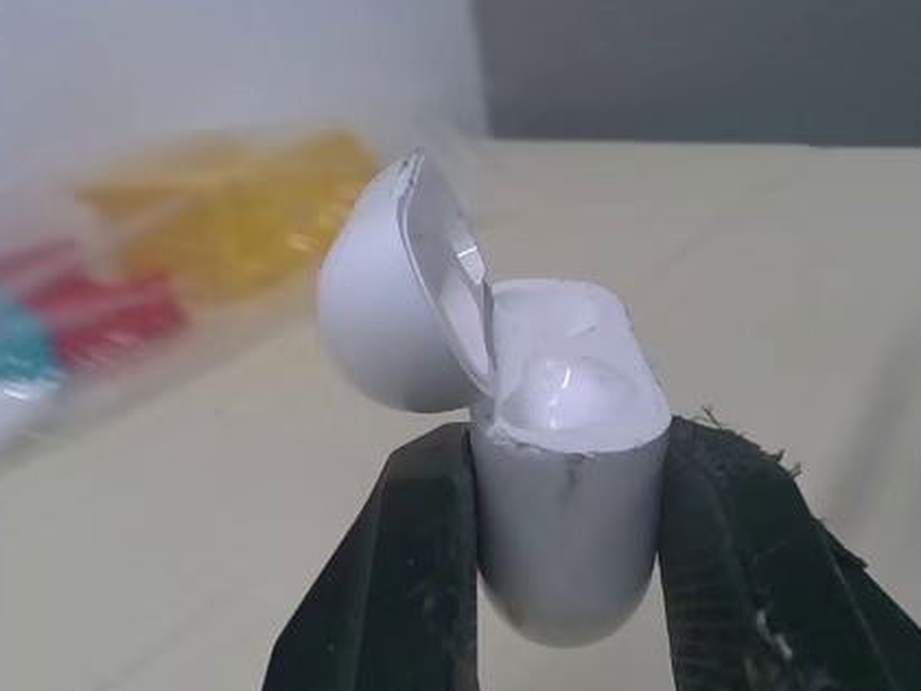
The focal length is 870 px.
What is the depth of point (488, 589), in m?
0.093
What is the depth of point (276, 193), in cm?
50.4
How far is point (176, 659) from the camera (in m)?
0.242
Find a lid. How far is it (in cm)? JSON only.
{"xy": [403, 291], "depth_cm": 8.1}
